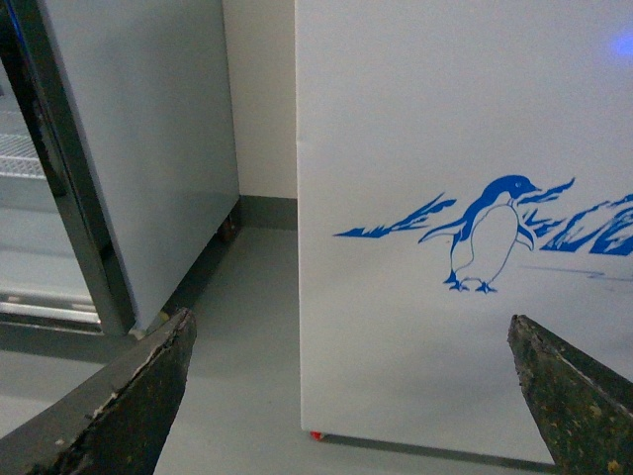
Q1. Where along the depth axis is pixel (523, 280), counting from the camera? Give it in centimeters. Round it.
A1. Around 36 cm

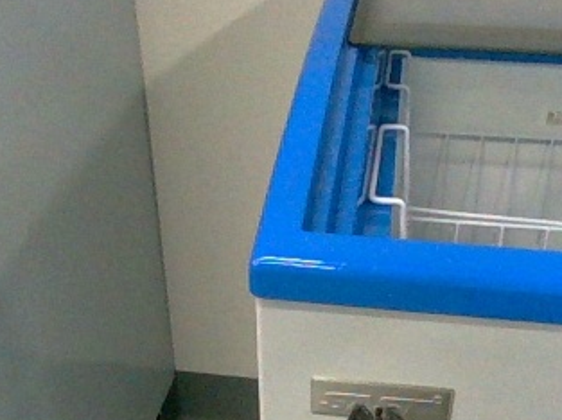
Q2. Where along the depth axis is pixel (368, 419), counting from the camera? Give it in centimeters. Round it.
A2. Around 9 cm

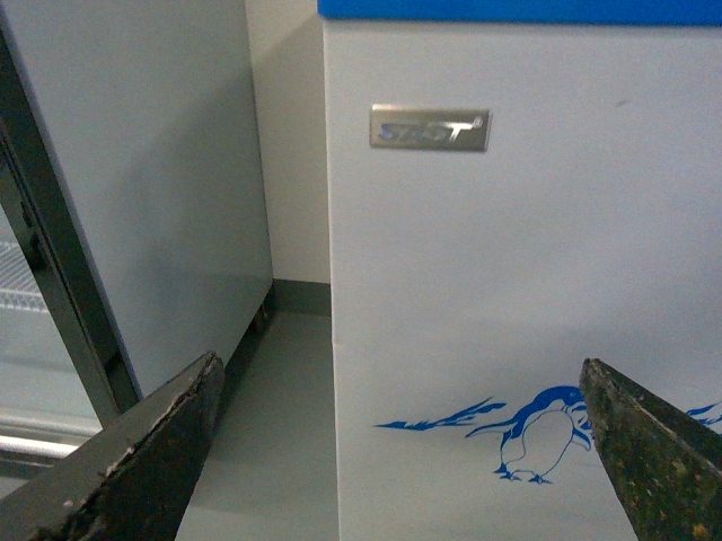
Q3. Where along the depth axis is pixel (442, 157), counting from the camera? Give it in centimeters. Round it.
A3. Around 28 cm

